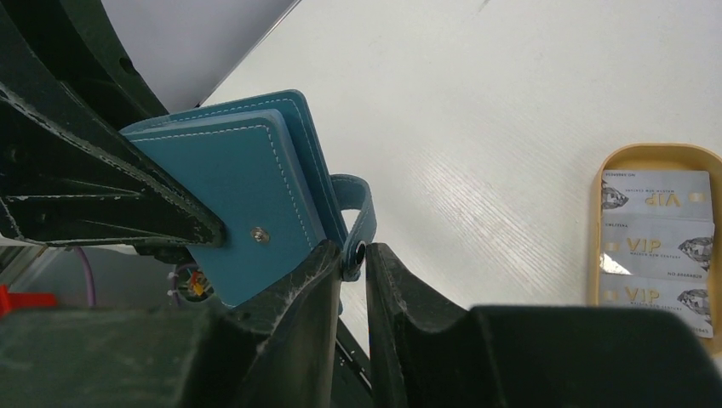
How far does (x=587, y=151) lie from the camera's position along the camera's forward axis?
0.402m

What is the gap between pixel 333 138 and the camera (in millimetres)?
526

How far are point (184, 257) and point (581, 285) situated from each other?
44.4 centimetres

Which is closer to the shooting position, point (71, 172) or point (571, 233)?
point (71, 172)

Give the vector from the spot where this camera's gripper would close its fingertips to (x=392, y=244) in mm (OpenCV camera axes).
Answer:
(44, 34, 306)

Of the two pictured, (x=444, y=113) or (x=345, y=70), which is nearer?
(x=444, y=113)

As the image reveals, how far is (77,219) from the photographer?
0.511ft

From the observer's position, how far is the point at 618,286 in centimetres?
35.2

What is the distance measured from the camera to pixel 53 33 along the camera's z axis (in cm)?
13.4

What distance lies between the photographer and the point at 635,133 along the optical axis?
0.389 meters

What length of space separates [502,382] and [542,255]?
0.410 metres

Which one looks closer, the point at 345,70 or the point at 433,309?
the point at 433,309

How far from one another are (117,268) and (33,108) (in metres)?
0.598

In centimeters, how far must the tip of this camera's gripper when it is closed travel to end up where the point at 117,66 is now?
12.4

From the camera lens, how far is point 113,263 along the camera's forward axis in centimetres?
62.3

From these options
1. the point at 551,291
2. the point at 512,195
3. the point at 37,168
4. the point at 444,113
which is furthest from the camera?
the point at 444,113

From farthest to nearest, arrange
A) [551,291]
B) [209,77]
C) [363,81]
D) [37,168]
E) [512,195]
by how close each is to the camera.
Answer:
[209,77]
[363,81]
[512,195]
[551,291]
[37,168]

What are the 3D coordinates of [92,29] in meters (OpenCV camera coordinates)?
(-0.106, -0.069, 0.145)

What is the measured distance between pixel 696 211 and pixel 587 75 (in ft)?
0.606

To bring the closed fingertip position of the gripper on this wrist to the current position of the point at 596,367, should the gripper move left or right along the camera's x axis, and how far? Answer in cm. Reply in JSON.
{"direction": "right", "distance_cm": 2.3}

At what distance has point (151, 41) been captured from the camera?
572 mm

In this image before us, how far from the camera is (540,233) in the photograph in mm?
398

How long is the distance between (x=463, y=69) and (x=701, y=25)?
0.815 ft

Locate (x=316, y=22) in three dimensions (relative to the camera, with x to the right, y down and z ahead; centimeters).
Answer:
(-6.8, -29.5, 59.8)

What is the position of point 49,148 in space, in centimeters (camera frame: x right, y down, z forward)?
(-11.8, -2.1, 13.9)

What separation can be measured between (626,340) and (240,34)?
73.5cm

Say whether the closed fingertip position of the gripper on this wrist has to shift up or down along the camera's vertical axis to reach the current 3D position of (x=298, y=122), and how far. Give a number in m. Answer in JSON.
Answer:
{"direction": "up", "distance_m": 0.049}
